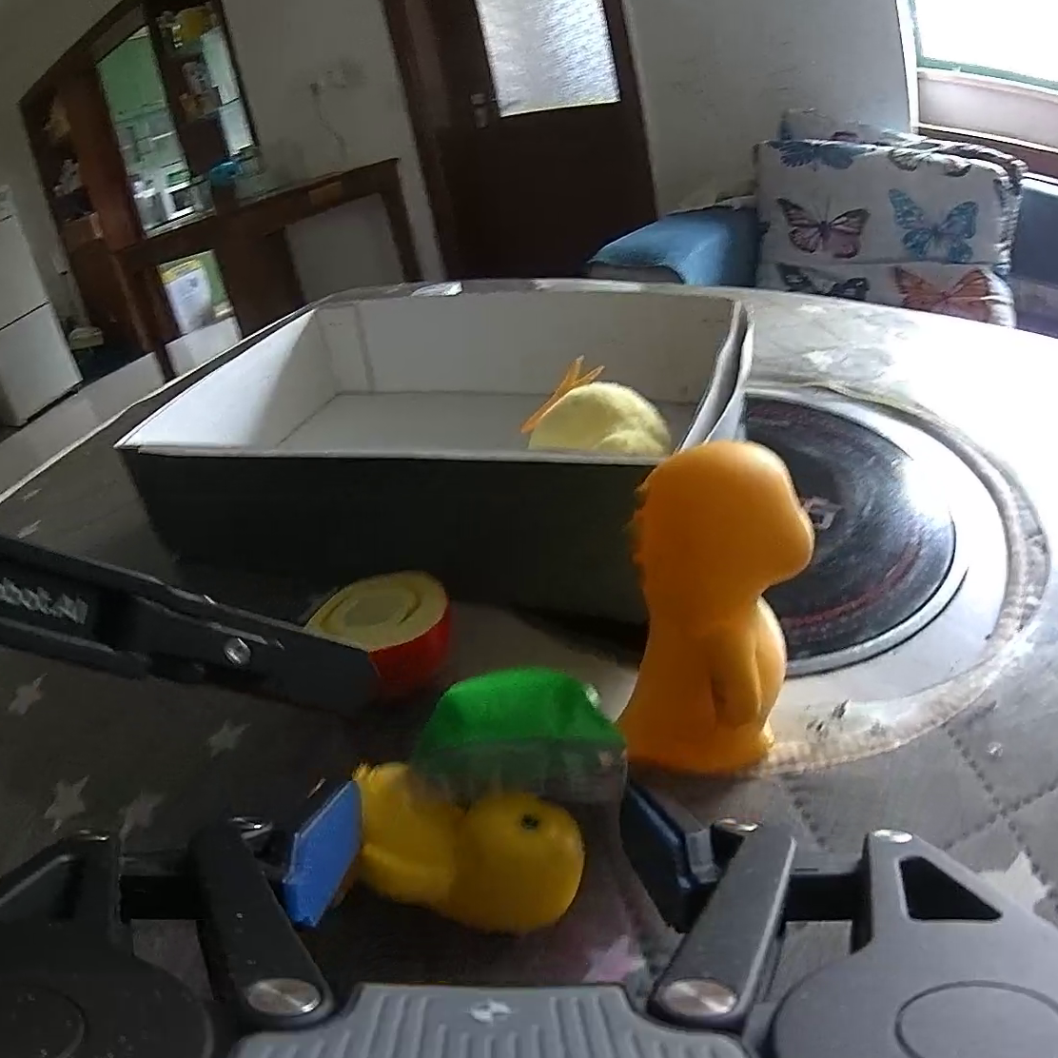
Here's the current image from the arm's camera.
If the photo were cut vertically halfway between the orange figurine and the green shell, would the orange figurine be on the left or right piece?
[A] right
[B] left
[A] right
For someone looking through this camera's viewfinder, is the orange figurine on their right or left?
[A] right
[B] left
[A] right
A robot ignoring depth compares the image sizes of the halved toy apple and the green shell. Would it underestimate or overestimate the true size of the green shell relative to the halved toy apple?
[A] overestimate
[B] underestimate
[A] overestimate
